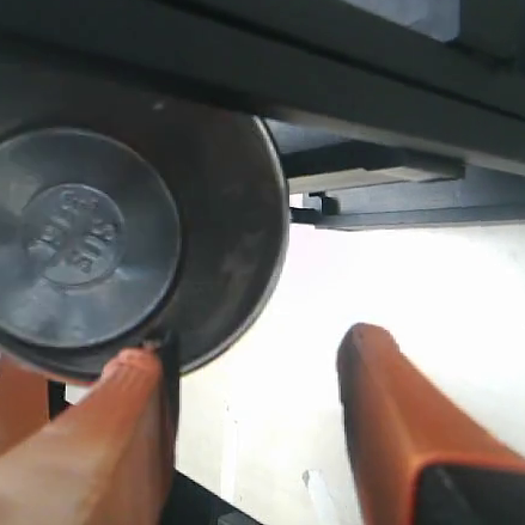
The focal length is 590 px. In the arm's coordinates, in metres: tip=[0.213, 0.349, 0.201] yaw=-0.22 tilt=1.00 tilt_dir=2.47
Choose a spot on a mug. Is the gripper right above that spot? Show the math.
Mug: pixel (68, 238)
Going straight down, the gripper lands: right of the picture
Gap right in the picture ≈ -0.048 m
Gap up in the picture ≈ 0.025 m
Picture right, in the arm's axes = (cos(yaw), sin(yaw)) = (cos(-0.22), sin(-0.22)) = (0.976, -0.218)
Picture up, in the arm's axes = (-sin(yaw), cos(yaw)) = (0.218, 0.976)
Move = gap right × picture right + gap up × picture up = -0.048 × (0.976, -0.218) + 0.025 × (0.218, 0.976) = (-0.041, 0.035) m
Target = tip + move = (0.213, 0.349) + (-0.041, 0.035) = (0.172, 0.384) m
Distance to move = √((-0.041)² + 0.035²) = 0.054 m
Lined up (within 0.02 m)? 0.054 ≥ 0.02, so no
